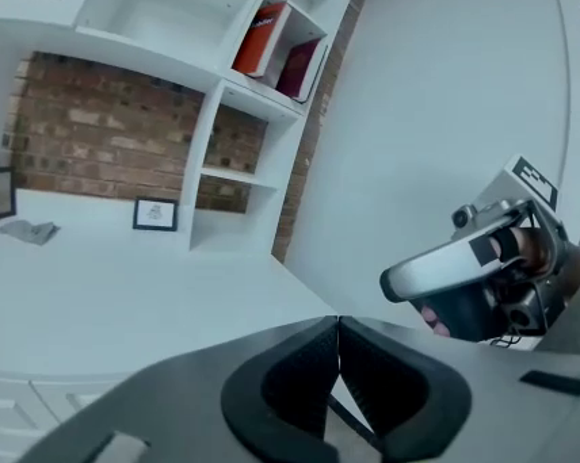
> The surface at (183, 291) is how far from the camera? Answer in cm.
45.9
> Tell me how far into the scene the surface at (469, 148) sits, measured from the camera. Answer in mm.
479
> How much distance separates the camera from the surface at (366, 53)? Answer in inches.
31.2
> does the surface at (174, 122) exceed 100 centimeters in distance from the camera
No
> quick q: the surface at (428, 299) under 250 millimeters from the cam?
Yes
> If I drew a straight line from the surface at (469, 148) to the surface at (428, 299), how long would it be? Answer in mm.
686
